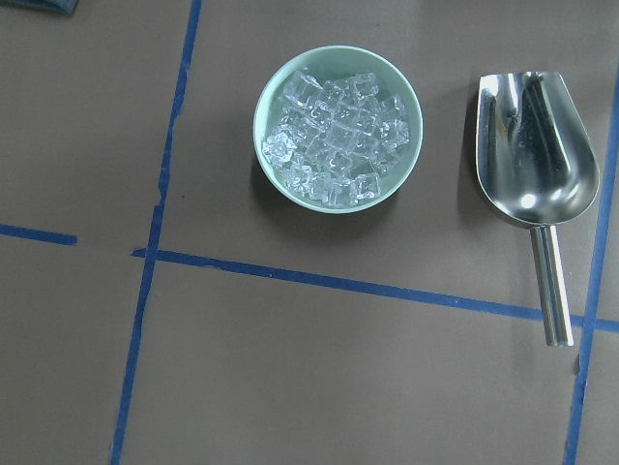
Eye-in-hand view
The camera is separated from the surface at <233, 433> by 40.5 cm.
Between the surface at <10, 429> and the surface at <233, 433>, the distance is 21.0 cm.
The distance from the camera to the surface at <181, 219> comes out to 41.6 cm.
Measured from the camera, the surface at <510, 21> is 41.2 cm away.
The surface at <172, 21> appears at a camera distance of 42.4 cm.
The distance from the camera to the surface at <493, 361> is 39.9 cm.
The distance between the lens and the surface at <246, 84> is 41.9 cm.
